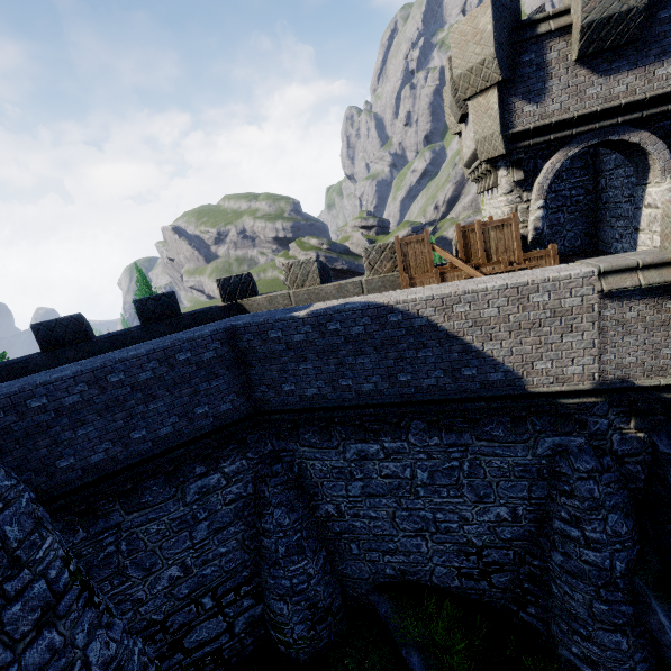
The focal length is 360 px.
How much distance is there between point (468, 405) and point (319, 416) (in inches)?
150

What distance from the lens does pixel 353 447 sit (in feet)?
33.7

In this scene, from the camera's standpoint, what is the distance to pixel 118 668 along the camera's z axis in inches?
276

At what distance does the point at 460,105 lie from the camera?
12.2 meters

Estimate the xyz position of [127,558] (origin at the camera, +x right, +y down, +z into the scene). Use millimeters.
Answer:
(-5468, 5858, 9340)

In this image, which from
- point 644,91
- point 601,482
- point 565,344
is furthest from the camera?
point 644,91

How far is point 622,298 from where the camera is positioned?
7.16 metres

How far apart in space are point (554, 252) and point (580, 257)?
4193 millimetres

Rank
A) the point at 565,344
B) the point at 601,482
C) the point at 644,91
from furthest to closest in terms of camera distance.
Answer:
the point at 644,91
the point at 601,482
the point at 565,344

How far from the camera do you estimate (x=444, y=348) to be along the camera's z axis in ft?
27.2

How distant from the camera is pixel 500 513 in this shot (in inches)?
385

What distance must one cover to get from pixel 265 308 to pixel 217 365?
14.8 ft

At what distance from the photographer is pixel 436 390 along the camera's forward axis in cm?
863

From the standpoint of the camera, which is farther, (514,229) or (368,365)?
(514,229)

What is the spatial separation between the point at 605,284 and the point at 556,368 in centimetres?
190

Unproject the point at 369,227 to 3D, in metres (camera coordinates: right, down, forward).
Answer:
(6.99, -22.40, 75.22)

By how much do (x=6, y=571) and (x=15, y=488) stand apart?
1.29 m

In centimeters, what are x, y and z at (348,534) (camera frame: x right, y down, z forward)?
(42, 629, 1131)

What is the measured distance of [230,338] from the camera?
31.0ft

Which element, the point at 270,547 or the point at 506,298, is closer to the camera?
the point at 506,298

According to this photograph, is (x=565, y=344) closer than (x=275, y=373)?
Yes

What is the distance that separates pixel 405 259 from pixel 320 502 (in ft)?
26.8

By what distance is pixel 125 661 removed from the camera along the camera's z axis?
7206mm
